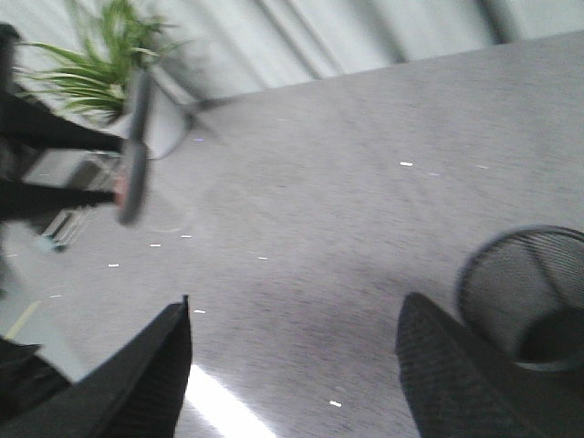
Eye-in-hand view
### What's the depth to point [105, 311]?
About 0.770 meters

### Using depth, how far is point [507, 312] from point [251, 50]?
About 0.728 meters

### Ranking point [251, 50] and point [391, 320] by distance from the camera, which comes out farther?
Point [251, 50]

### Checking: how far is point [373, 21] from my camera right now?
About 0.679 meters

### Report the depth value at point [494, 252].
About 0.291 meters

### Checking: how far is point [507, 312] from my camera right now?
About 0.313 meters

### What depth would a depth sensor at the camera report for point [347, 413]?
About 0.379 meters

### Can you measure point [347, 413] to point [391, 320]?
About 0.088 meters

